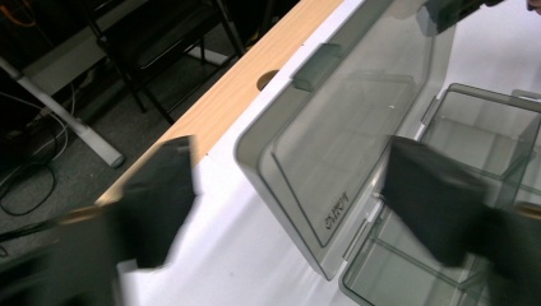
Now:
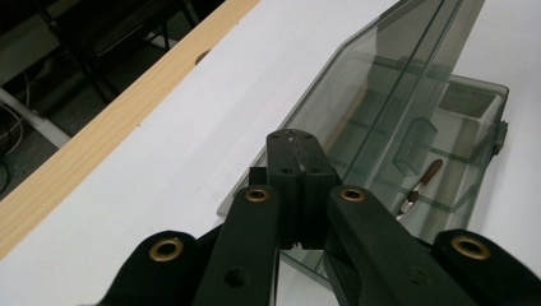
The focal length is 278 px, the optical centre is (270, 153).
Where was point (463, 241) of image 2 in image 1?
on the gripper
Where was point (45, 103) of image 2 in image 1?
[87, 112]
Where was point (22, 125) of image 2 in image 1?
[67, 132]
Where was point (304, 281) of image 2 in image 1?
out of view
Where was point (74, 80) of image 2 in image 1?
[114, 89]
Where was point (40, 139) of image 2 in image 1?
[82, 146]
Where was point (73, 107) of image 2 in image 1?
[113, 115]
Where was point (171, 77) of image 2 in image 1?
[233, 99]
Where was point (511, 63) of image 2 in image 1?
out of view
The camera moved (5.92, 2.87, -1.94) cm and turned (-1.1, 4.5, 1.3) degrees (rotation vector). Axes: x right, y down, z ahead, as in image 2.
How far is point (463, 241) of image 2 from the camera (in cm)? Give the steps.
Same point in image 1: it moves with the camera, so can't triangulate
Depth ≈ 6.1 cm
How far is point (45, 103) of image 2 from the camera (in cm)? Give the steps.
Same point in image 1: (87, 112)
Lens distortion: small
With the camera's turn undone = (87, 112) rotated by (1.1, -4.5, -1.3) degrees = (52, 109)
Parallax in x = 52 − 45 = 7 px, too small to triangulate
Depth ≈ 147.3 cm
